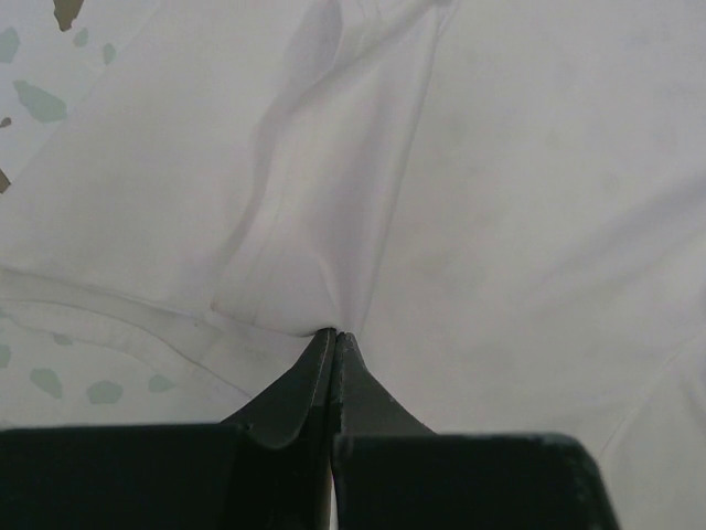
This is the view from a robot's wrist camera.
Query: Estimate the camera's range to the spot at (539, 232).
[A] 22.4 centimeters
[B] 6.2 centimeters
[C] 42.5 centimeters
[D] 11.8 centimeters
Result: [A] 22.4 centimeters
Query: Estimate the camera's range to the spot at (630, 284).
[A] 23.6 centimeters
[B] 15.1 centimeters
[C] 37.0 centimeters
[D] 9.6 centimeters
Result: [A] 23.6 centimeters
Query: Estimate the camera's range to the spot at (66, 45).
[A] 59.9 centimeters
[B] 17.8 centimeters
[C] 110.0 centimeters
[D] 32.7 centimeters
Result: [B] 17.8 centimeters
Query: Estimate the camera's range to the spot at (105, 350).
[A] 39.1 centimeters
[B] 9.9 centimeters
[C] 19.7 centimeters
[D] 77.8 centimeters
Result: [C] 19.7 centimeters
Query: Estimate the camera's range to the spot at (513, 228).
[A] 10.5 centimeters
[B] 22.1 centimeters
Result: [B] 22.1 centimeters
